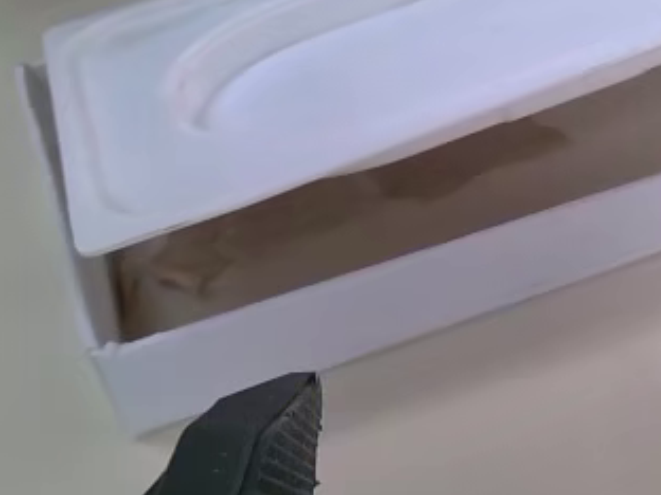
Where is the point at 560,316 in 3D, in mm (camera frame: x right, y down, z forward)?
(44, 13, 156)

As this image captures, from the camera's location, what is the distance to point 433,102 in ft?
0.492

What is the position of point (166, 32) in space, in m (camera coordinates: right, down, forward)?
(-0.034, -0.045, 0.187)

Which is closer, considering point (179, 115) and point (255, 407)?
point (255, 407)

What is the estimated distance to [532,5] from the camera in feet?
0.576

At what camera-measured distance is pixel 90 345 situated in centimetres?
14.4

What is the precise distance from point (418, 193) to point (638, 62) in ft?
0.197

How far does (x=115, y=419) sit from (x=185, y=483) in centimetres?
9.0

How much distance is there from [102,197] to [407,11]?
8.1 cm

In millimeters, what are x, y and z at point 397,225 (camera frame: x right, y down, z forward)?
(15, -5, 184)

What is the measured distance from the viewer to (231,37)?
0.600 feet

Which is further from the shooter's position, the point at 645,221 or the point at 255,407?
the point at 645,221

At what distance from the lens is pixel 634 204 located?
155 mm

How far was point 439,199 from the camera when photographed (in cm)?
18.8

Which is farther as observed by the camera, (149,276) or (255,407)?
(149,276)

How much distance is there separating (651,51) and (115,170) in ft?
0.316

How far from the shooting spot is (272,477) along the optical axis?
0.074 m

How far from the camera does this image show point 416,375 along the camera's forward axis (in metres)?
0.150

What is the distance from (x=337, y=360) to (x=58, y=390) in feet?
0.177

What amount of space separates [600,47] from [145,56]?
92 mm

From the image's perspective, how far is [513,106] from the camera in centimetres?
14.4
